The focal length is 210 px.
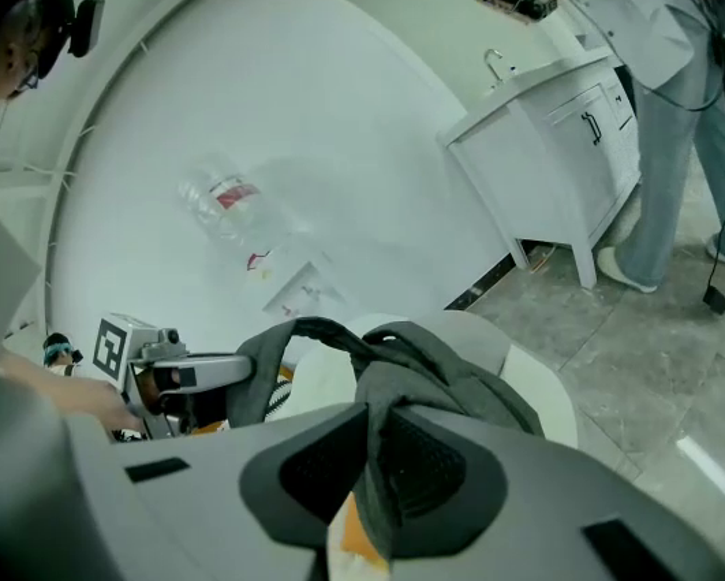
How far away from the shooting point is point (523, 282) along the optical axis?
2.949 feet

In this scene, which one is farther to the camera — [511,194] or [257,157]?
[257,157]

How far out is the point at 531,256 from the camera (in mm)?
968

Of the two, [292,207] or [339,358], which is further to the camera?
[292,207]

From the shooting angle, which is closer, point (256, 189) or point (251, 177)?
point (256, 189)

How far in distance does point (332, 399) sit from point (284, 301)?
35.6 cm

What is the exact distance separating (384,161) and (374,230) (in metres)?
0.32

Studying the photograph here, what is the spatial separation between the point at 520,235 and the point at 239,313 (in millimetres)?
1521

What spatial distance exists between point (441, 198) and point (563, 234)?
0.56 m

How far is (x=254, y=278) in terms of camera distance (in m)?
0.66

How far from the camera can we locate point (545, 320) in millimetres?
655

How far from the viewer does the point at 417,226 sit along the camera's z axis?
0.94 m

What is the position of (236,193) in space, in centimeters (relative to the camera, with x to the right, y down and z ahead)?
(-44.1, -34.0, 63.2)

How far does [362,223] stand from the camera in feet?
3.06

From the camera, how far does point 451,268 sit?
3.336 feet

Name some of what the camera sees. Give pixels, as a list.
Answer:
- backpack (421, 353)
- grey strap (376, 429)

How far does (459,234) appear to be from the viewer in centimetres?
96.3

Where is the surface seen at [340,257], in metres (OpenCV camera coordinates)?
(-0.105, -0.157, 0.977)
